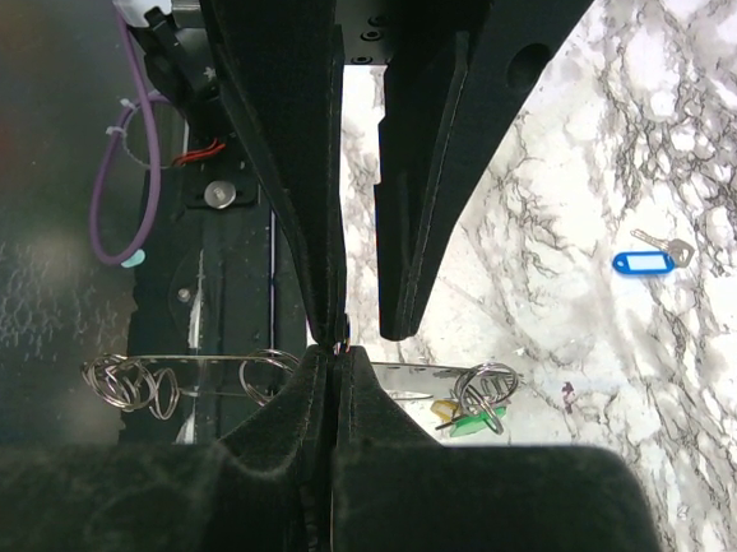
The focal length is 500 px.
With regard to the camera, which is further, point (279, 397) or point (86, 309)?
point (86, 309)

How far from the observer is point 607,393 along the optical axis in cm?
39.4

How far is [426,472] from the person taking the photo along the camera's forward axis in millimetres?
31

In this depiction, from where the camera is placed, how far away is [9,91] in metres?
0.539

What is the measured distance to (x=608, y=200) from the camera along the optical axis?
45.5 centimetres

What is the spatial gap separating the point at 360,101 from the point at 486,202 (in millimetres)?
167

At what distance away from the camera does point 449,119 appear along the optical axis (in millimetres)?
97

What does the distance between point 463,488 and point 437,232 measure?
90 millimetres

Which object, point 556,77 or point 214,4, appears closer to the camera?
point 214,4

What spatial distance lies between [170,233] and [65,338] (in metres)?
0.129

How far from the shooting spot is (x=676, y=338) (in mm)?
407

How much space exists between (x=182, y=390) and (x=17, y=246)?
22.6 centimetres

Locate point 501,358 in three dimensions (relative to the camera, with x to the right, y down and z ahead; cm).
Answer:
(10.9, 6.8, 40.8)

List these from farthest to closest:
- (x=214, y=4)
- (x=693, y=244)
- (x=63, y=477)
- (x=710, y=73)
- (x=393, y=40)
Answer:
(x=710, y=73) > (x=693, y=244) > (x=393, y=40) > (x=214, y=4) > (x=63, y=477)

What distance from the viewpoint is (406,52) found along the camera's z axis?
0.115 metres

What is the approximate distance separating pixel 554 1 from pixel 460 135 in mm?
28

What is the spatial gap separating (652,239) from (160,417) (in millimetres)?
445

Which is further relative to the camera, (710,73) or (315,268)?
(710,73)

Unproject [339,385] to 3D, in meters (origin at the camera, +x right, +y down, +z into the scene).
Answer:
(-0.006, 0.024, 0.107)

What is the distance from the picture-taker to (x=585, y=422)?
38.7 cm

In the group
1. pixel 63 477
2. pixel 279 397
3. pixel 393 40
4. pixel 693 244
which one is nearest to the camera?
pixel 63 477

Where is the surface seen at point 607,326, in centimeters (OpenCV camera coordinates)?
(19.8, 4.2, 41.3)

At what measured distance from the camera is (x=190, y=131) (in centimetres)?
49.6
